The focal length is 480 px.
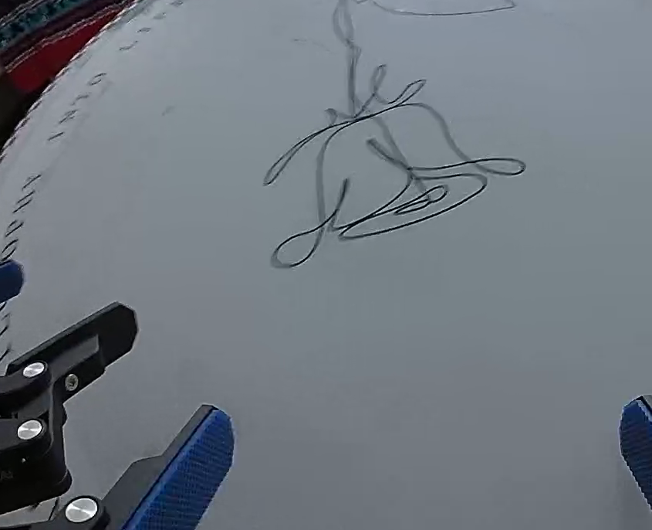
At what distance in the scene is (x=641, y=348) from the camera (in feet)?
0.345

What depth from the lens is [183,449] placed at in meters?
0.090

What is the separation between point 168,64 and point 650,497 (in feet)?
1.104

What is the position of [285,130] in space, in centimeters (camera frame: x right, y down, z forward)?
(-1.9, -5.8, 20.3)

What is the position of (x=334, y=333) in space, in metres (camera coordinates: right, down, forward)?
(0.002, 0.021, 0.144)

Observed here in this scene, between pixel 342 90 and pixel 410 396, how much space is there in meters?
0.140

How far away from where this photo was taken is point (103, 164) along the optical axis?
25.4cm

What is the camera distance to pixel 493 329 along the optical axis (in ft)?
0.412

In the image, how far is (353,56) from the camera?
21.6 centimetres

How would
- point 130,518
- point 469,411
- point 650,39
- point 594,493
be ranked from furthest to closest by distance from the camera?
point 650,39 → point 469,411 → point 594,493 → point 130,518

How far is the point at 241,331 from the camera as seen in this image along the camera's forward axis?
157 mm

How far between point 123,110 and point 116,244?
0.120m

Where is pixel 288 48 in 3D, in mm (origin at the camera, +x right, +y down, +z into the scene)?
(-25, -118, 243)

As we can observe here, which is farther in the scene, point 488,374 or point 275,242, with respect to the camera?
point 275,242

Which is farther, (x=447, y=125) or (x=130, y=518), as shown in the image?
(x=447, y=125)

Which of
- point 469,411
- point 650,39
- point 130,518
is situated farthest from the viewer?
point 650,39

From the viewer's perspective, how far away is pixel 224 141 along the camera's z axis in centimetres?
21.6

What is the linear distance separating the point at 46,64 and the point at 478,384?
176.9cm

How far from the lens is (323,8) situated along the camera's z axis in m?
0.256

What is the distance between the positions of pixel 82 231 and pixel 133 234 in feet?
0.153

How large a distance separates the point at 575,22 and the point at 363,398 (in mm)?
191

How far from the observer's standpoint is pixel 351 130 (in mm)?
188

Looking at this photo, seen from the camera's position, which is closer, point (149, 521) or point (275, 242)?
point (149, 521)
